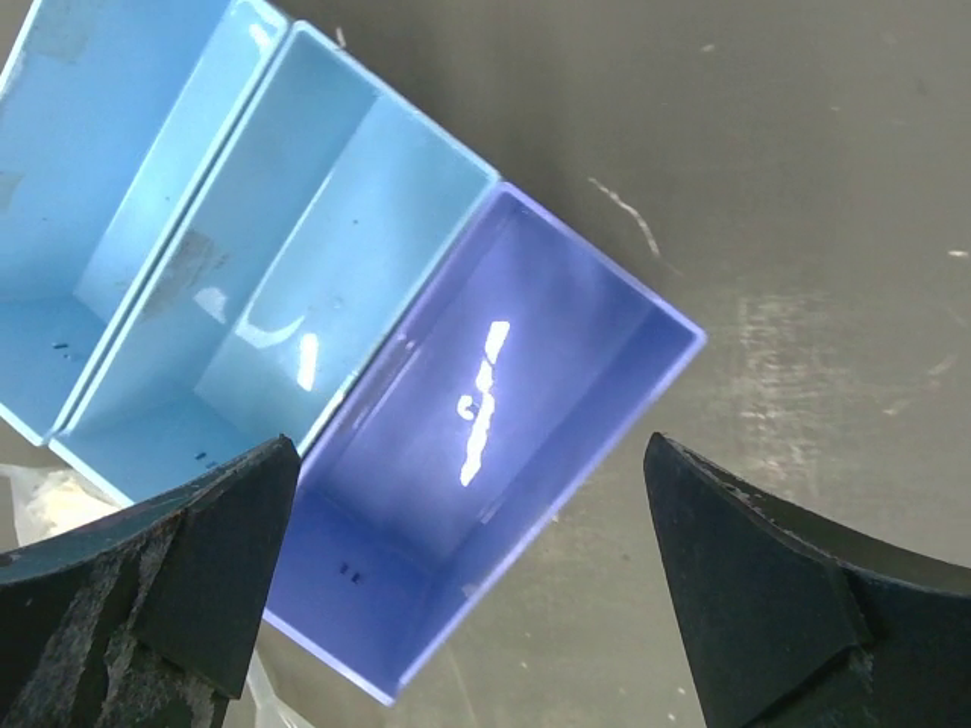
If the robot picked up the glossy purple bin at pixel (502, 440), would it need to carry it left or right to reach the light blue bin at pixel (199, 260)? left
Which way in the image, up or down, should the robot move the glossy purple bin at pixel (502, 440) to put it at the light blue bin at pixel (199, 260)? up
